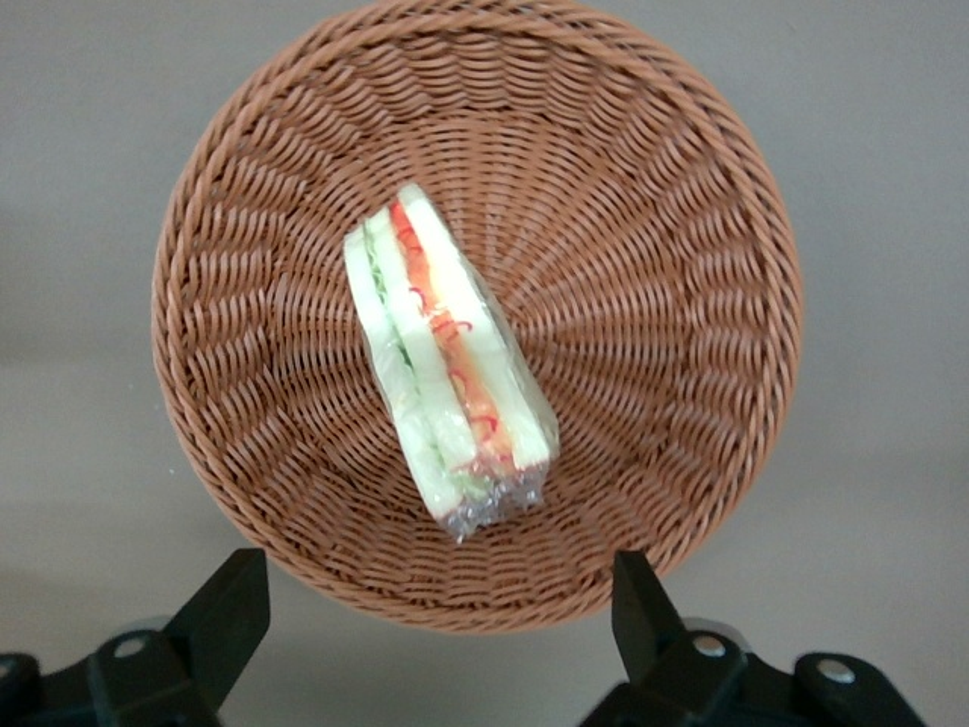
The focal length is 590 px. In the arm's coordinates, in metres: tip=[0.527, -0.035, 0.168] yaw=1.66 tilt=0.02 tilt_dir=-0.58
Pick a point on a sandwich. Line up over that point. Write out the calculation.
Sandwich: at (448, 364)
Going straight down, the gripper lands at: (452, 511)
Offset right in the image ~ -0.002 m
Offset up in the image ~ 0.045 m
Image right, in the arm's axes = (cos(yaw), sin(yaw)) = (cos(1.66), sin(1.66)) = (-0.089, 0.996)
Image up, in the arm's axes = (-sin(yaw), cos(yaw)) = (-0.996, -0.089)
Move = offset right * image right + offset up * image up = -0.002 * (-0.089, 0.996) + 0.045 * (-0.996, -0.089) = (-0.045, -0.006) m
Target = tip + move = (0.527, -0.035) + (-0.045, -0.006) = (0.482, -0.041) m
Distance to move = sqrt((-0.045)**2 + (-0.006)**2) = 0.045 m
Lined up before moving (within 0.02 m)? 0.045 >= 0.02, so no
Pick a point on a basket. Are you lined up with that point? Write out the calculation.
Basket: at (682, 199)
Going straight down, the gripper lands at: (452, 511)
Offset right in the image ~ 0.103 m
Offset up in the image ~ 0.111 m
Image right, in the arm's axes = (cos(yaw), sin(yaw)) = (cos(1.66), sin(1.66)) = (-0.089, 0.996)
Image up, in the arm's axes = (-sin(yaw), cos(yaw)) = (-0.996, -0.089)
Move = offset right * image right + offset up * image up = 0.103 * (-0.089, 0.996) + 0.111 * (-0.996, -0.089) = (-0.120, 0.093) m
Target = tip + move = (0.527, -0.035) + (-0.120, 0.093) = (0.407, 0.058) m
Distance to move = sqrt((-0.120)**2 + 0.093**2) = 0.152 m
Lined up (within 0.02 m)? 0.152 >= 0.02, so no
